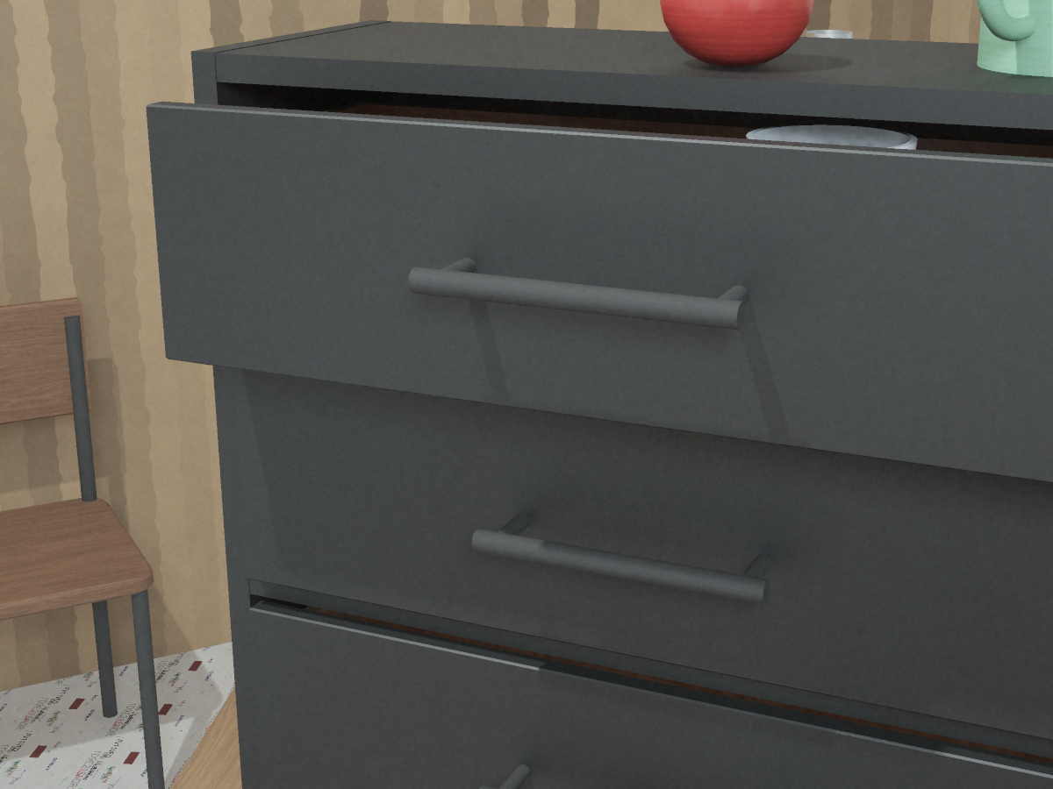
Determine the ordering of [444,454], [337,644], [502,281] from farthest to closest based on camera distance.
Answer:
[337,644]
[444,454]
[502,281]

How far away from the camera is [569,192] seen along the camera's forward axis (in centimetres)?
66.0

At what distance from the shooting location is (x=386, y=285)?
0.709 metres

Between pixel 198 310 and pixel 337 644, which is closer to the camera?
pixel 198 310

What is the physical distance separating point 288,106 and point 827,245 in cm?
35.2

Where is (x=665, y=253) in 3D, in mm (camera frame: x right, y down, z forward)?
(56, -57, 650)

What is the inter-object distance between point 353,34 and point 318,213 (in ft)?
0.652

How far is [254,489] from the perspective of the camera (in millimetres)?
843

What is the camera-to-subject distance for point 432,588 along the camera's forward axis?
81.5cm

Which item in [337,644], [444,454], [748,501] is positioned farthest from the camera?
[337,644]

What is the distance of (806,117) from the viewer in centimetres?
85.9

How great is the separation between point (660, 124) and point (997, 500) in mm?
270

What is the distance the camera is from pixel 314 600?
0.864 metres

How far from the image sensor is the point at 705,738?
77.3 centimetres

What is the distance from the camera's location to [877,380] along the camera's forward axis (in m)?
0.628

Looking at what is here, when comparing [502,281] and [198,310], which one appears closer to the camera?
[502,281]

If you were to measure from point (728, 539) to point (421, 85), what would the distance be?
0.835ft

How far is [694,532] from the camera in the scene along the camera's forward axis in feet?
2.438

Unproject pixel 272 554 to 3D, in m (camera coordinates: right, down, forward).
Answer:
(-0.135, 0.085, 0.851)

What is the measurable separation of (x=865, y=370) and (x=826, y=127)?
0.153 m

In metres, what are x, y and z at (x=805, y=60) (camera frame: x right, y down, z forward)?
(0.130, -0.157, 0.750)

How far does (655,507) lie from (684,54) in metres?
0.219
